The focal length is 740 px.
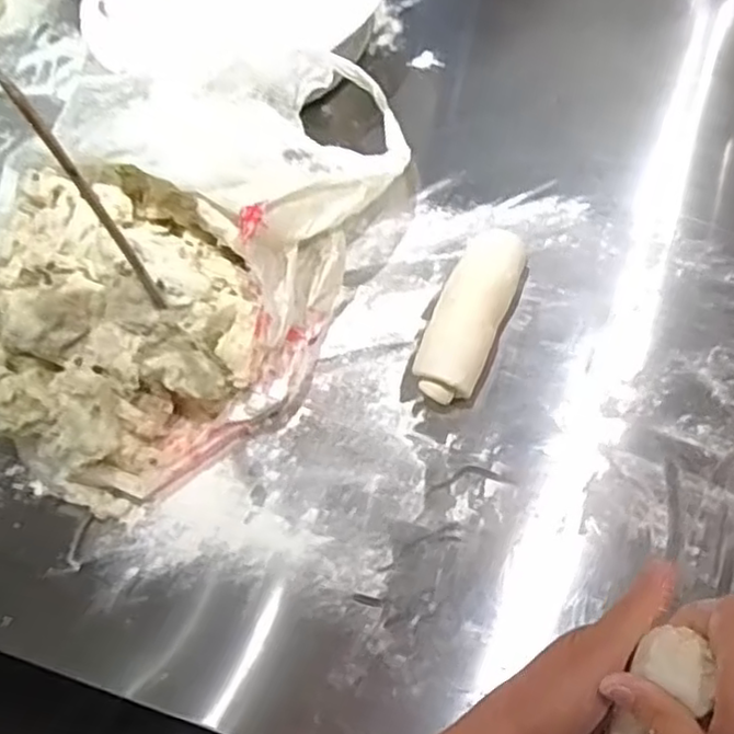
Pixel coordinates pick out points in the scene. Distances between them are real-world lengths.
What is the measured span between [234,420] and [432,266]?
0.647 feet

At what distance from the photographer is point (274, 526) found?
1.800ft

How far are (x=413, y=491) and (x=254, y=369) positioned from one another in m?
0.143

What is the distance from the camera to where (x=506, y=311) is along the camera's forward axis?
0.576 m

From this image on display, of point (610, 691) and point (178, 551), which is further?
point (178, 551)

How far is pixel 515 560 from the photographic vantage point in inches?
18.91

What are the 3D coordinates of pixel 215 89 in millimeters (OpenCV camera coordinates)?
(-97, -193, 602)

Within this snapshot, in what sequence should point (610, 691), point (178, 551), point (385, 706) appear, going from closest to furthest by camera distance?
point (610, 691) < point (385, 706) < point (178, 551)

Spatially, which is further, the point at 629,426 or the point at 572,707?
the point at 629,426

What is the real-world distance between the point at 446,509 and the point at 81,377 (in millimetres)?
258

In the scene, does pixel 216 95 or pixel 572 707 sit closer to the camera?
pixel 572 707

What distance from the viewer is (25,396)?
58.8 centimetres

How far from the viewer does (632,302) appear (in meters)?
0.555

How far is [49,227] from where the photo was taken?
2.119ft

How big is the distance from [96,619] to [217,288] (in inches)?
9.63

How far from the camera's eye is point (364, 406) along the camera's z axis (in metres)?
0.577

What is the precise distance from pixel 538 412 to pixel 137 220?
1.113 feet

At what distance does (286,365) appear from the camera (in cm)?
58.4

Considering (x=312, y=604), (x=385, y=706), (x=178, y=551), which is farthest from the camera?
(x=178, y=551)

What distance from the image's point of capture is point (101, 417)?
0.576 meters

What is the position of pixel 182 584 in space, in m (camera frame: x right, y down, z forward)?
(-0.121, 0.155, 0.548)

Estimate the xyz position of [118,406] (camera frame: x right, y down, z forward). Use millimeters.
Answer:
(-165, 33, 583)

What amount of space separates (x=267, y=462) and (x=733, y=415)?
0.343 m
